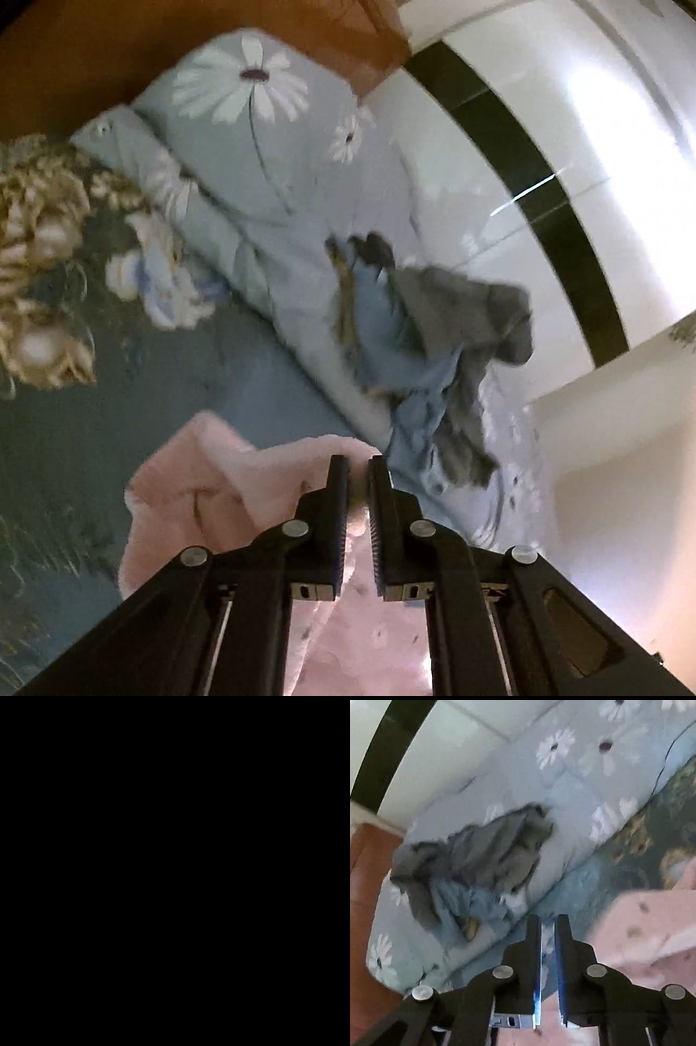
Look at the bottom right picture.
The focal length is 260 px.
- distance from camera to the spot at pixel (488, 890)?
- 25.5 in
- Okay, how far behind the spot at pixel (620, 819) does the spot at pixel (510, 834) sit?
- 6.4 in
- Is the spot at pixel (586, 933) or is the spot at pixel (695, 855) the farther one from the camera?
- the spot at pixel (586, 933)
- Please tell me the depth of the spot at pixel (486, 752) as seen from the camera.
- 63.8 in
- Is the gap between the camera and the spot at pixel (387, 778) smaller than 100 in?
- yes
